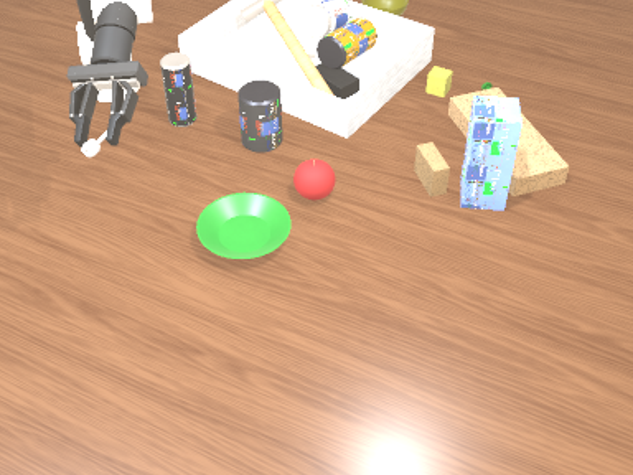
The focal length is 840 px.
I'd like to know which is nearer the camera: the point at (x=414, y=53) or the plate at pixel (x=243, y=225).
plate at pixel (x=243, y=225)

Tell me the distance from the camera to the can at pixel (x=261, y=116). In m, please.
1.42

Between the box at pixel (x=490, y=152) and the bowl at pixel (x=386, y=0), which is nearer the lens?
box

Of the two, the point at (x=228, y=230) and the point at (x=159, y=17), which one is farther back?
point at (x=159, y=17)

For this image, is the point at (x=256, y=202) less than 0.9 m away from the camera?
no

